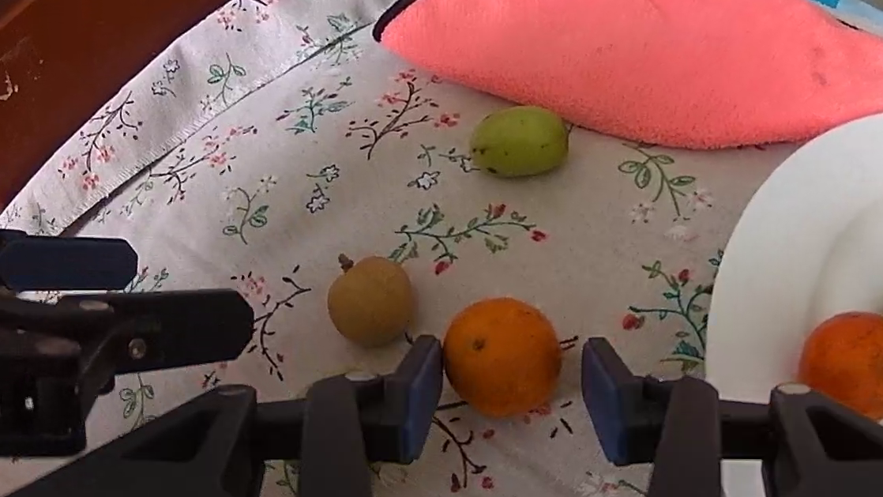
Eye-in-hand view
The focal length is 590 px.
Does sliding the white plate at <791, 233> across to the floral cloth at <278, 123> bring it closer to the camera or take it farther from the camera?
Farther

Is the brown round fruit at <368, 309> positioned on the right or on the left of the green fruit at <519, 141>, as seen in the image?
Left

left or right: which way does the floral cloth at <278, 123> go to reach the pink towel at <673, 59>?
Right

